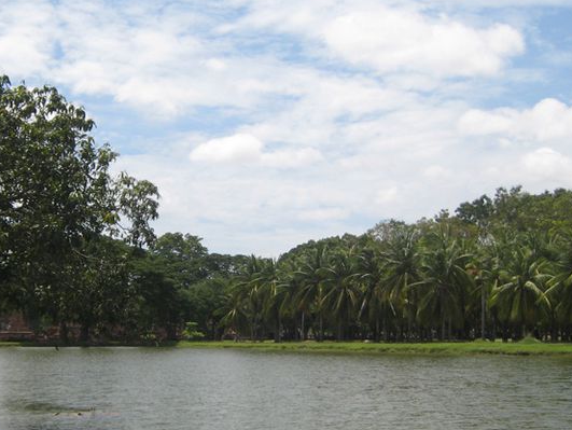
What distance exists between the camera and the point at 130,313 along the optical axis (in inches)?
1111

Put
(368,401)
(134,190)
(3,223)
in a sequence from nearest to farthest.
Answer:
(3,223)
(134,190)
(368,401)

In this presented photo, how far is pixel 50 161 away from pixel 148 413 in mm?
14109

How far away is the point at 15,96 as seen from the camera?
25409mm

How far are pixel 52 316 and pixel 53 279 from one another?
1535 millimetres

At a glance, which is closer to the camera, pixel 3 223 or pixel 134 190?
pixel 3 223

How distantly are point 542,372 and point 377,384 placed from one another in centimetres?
1384

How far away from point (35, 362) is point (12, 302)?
5437 centimetres

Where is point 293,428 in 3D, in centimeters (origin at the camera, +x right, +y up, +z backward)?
(26, -733, -2925)

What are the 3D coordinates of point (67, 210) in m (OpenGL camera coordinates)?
(-6.44, 0.14, -24.80)

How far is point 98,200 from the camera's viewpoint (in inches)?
1039

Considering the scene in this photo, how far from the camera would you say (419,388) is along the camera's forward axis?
4597 cm

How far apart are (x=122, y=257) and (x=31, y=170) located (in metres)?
5.71

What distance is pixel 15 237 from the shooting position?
920 inches

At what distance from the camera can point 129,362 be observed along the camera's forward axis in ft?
256

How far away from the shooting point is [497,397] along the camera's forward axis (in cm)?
4040

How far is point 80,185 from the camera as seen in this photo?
25742 millimetres

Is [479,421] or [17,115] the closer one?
[17,115]

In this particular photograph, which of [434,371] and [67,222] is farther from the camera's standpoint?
[434,371]

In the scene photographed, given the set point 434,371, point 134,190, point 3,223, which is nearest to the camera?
point 3,223

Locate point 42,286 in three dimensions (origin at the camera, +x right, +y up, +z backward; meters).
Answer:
(-7.32, -2.12, -25.11)

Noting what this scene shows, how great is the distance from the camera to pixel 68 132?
25.7 metres

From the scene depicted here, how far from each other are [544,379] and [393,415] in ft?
67.2
